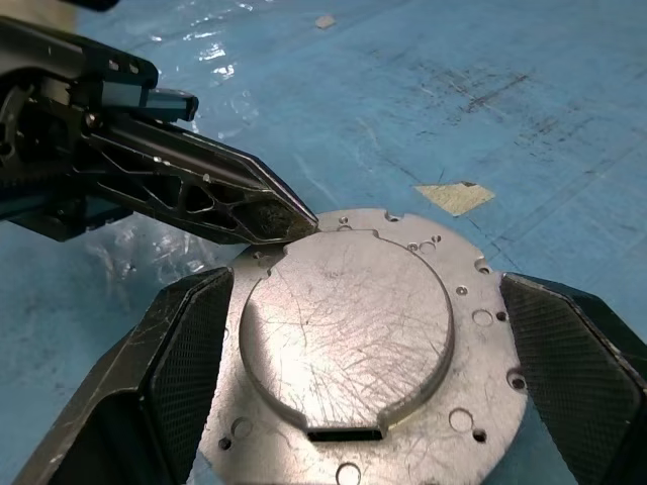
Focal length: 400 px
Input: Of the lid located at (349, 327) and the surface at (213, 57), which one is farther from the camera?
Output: the surface at (213, 57)
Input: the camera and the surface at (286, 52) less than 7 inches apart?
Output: no
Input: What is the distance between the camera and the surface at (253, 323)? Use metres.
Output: approx. 0.104 metres
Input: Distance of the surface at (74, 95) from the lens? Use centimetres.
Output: approx. 11.0 centimetres
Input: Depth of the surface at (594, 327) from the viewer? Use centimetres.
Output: approx. 6.9 centimetres
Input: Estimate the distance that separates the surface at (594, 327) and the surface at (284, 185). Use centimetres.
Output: approx. 9.0 centimetres
